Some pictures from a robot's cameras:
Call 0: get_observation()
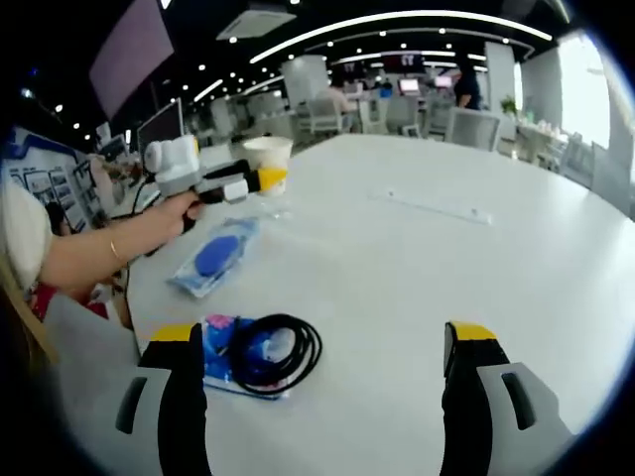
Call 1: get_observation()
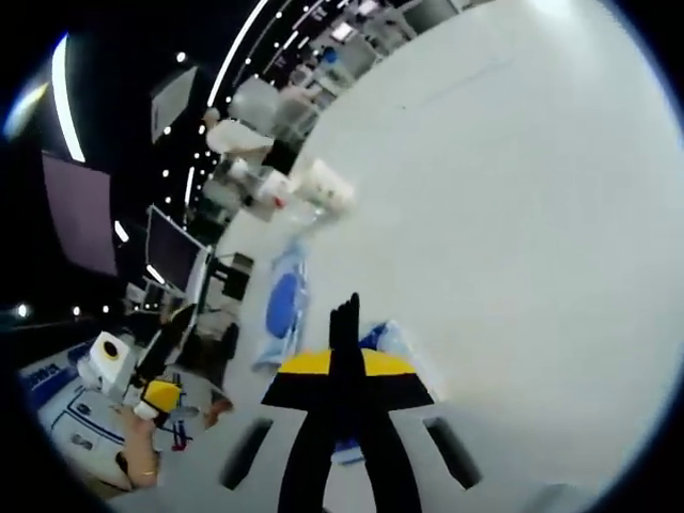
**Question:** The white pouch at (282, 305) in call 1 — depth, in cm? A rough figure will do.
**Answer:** 33 cm

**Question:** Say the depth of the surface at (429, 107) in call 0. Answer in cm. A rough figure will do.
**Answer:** 208 cm

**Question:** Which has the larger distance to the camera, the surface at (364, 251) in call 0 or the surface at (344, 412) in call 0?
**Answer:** the surface at (364, 251) in call 0

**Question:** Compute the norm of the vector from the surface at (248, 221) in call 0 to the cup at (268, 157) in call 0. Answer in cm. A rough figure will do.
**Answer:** 19 cm

